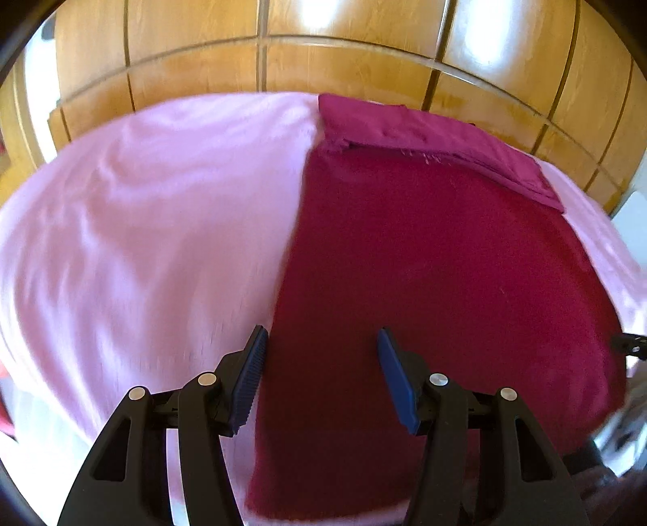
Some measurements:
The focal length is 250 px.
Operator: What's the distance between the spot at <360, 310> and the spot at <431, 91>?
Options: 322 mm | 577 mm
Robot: 577 mm
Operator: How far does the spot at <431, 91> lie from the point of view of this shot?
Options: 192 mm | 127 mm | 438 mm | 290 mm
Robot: 438 mm
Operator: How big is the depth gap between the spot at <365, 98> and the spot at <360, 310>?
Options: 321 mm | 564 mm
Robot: 321 mm
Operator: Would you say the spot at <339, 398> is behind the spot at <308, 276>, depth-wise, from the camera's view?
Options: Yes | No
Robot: No
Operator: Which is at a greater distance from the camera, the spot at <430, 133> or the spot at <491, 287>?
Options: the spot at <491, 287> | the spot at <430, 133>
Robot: the spot at <430, 133>
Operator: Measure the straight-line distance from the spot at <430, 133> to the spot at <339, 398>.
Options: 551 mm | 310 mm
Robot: 310 mm
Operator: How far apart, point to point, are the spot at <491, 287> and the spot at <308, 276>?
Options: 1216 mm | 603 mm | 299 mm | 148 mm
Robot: 148 mm
